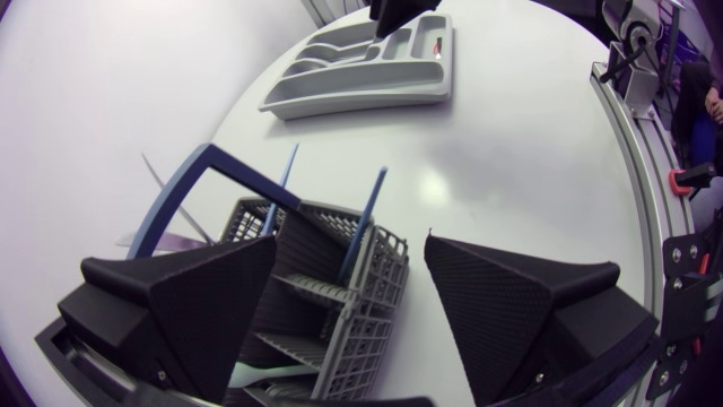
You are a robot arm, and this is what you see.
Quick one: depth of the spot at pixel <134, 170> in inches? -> I'd say 18.3 inches.
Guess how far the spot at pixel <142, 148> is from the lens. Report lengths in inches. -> About 19.0 inches from the camera.
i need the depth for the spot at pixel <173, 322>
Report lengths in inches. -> Estimated at 1.7 inches.
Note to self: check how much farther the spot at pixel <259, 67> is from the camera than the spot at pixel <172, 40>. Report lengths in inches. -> 12.0 inches farther.
